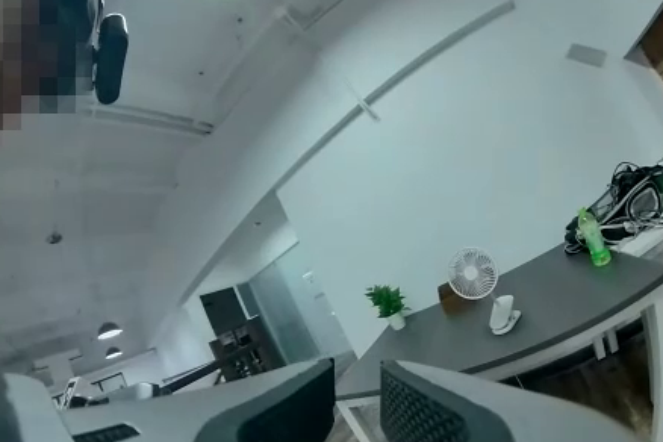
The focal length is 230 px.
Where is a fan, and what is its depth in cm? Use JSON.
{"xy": [473, 273], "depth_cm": 60.8}
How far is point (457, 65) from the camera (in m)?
1.126
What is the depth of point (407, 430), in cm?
7.9
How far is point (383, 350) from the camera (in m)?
1.077
